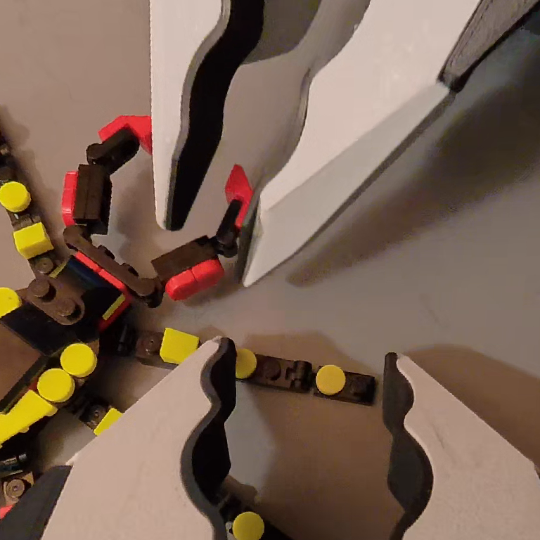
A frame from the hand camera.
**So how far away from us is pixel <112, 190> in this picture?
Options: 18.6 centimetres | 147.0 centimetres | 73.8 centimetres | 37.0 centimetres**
18.6 centimetres

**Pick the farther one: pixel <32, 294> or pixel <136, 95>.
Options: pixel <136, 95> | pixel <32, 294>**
pixel <136, 95>

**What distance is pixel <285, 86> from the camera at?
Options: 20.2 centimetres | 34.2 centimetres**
20.2 centimetres

